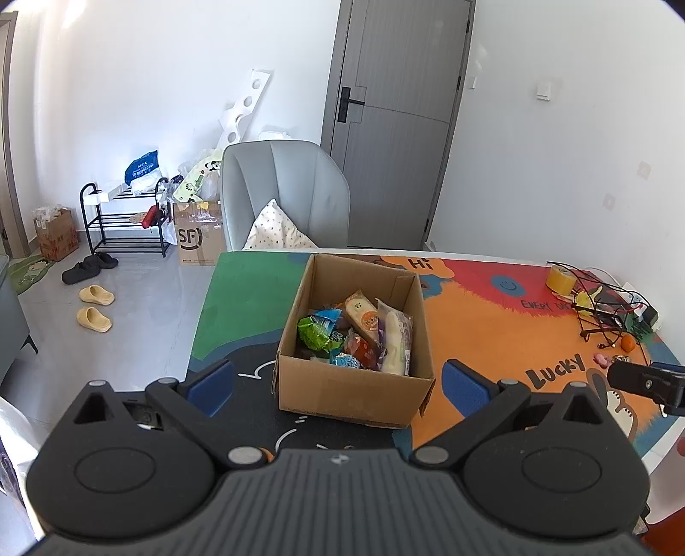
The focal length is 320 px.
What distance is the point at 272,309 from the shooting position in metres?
0.49

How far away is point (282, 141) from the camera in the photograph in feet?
3.19

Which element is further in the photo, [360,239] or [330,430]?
[360,239]

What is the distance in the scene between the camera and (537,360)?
0.46 metres

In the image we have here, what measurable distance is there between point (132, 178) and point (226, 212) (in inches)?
50.90

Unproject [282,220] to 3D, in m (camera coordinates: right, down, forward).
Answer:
(-0.172, -0.201, 0.953)

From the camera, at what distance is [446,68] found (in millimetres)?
1607

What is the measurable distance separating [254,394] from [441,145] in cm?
205.4

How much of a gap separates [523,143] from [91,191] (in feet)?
8.48

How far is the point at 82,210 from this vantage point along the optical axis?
1527mm

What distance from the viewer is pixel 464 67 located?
5.212 ft

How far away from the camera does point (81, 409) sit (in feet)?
0.21

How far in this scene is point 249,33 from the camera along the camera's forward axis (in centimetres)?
135.2

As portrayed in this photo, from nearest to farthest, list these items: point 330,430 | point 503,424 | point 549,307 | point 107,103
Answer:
point 503,424
point 330,430
point 549,307
point 107,103

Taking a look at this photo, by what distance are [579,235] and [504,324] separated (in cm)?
77.9

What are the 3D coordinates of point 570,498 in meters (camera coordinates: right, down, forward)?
(0.044, 0.040, 0.038)

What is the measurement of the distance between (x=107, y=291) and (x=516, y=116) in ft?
7.86

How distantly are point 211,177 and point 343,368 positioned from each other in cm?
153.3

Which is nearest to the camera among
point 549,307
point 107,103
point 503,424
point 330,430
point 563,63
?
point 503,424

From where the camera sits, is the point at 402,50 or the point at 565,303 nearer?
the point at 565,303

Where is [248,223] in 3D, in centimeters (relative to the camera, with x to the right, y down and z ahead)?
(-25.9, -18.3, 88.7)

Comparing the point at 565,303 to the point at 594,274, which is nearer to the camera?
the point at 565,303

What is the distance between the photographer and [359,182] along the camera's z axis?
2.00 metres
